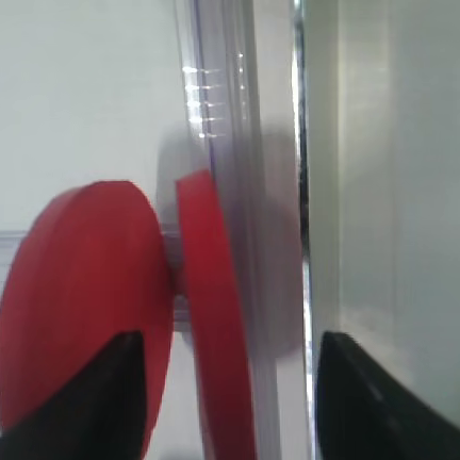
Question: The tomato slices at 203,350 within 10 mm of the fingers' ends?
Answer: no

